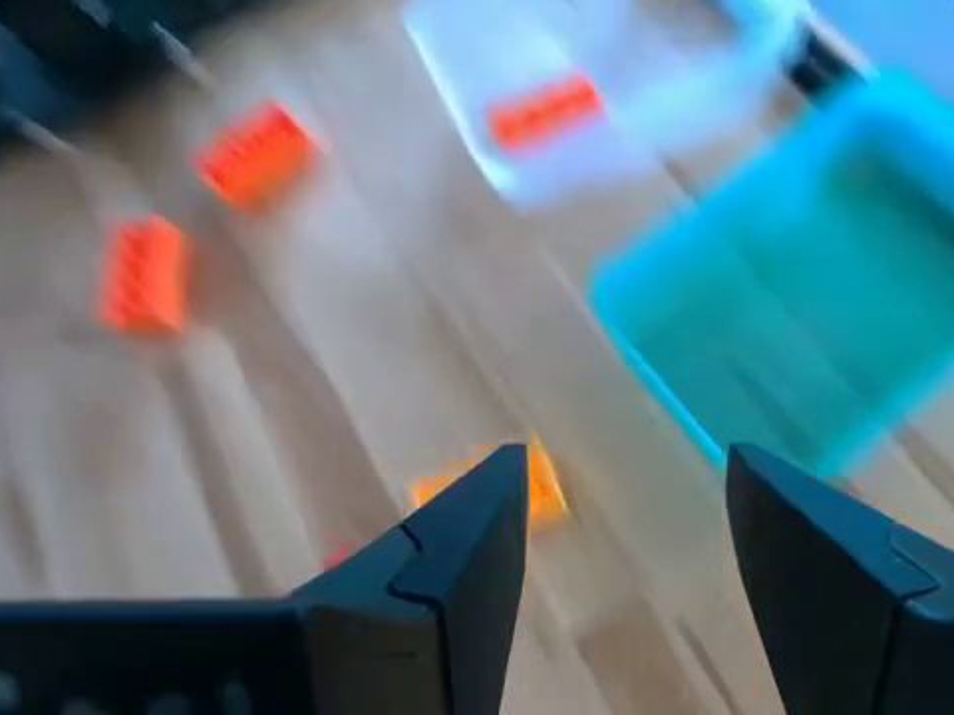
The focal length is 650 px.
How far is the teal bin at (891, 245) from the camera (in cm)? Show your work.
True span ≈ 14.4 cm
Opposite edges: (760, 159), (937, 386)
Span in pixels = sqrt((937 - 760)^2 + (386 - 159)^2) = 288 px
Depth = focal length * true span / span in pixels = 650 * 14.4 / 288 = 32.5 cm
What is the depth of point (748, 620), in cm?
28.7
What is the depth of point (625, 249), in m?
0.362
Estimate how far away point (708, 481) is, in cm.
31.1
